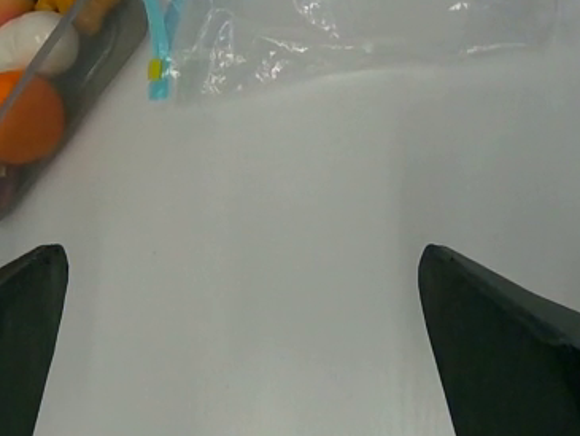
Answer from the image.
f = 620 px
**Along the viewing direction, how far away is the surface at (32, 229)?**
From the lens, the surface at (32, 229) is about 52.5 cm away.

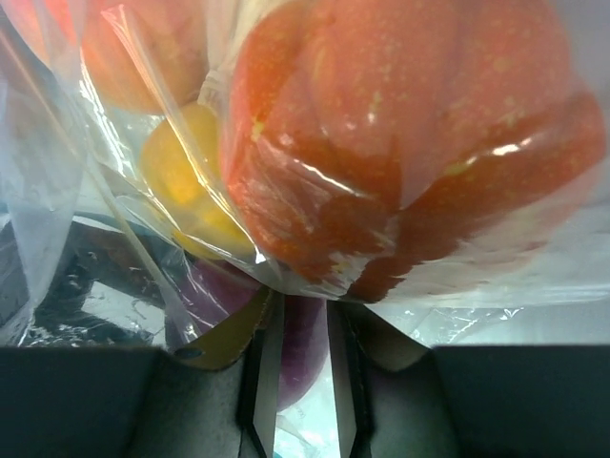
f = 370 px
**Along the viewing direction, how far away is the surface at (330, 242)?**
From the lens, the surface at (330, 242) is about 8.6 cm away.

